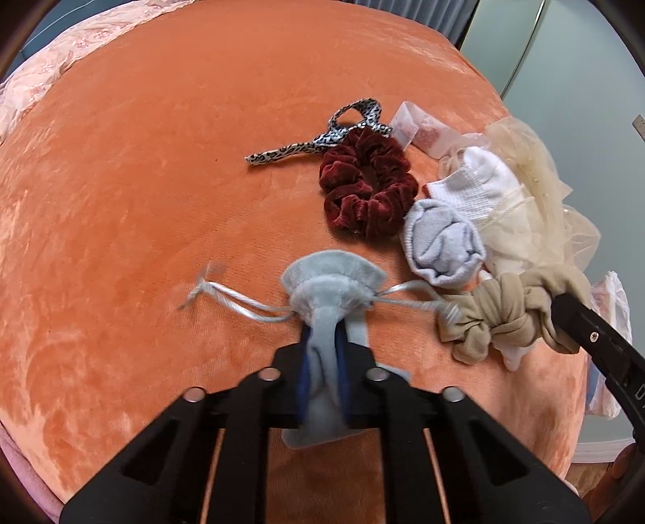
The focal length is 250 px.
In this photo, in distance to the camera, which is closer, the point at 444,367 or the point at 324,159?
the point at 444,367

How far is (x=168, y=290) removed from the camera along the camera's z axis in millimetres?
126

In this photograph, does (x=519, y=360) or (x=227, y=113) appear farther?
(x=227, y=113)

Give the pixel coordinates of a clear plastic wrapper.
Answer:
(419, 129)

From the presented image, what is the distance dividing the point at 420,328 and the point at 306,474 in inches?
4.41

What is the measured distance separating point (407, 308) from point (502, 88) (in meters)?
2.20

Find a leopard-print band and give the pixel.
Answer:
(322, 141)

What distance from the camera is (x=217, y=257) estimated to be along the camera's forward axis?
0.14 m

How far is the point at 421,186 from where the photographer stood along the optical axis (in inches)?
7.71

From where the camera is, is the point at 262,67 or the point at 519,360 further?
the point at 262,67

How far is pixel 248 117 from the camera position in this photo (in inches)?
7.78

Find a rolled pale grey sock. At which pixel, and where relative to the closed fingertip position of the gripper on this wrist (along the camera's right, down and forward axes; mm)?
(443, 246), offset (66, -43, -6)

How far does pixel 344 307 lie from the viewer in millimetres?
109

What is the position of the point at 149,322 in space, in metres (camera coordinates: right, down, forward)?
(-0.102, 0.036, 0.116)

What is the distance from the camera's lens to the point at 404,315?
14.5 centimetres

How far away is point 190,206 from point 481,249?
0.18m

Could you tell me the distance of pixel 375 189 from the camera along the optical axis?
171 mm

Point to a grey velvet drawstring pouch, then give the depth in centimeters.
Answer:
(332, 282), 10.9 centimeters

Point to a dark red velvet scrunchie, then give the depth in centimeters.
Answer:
(367, 187), 16.0 centimeters

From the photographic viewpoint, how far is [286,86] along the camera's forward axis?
231 millimetres

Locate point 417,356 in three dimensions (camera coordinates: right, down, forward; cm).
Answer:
(5.7, 5.8, 13.6)

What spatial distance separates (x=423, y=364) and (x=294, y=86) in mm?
298

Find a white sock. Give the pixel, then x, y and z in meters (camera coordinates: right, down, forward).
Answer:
[479,181], at (0.114, -0.059, 0.149)
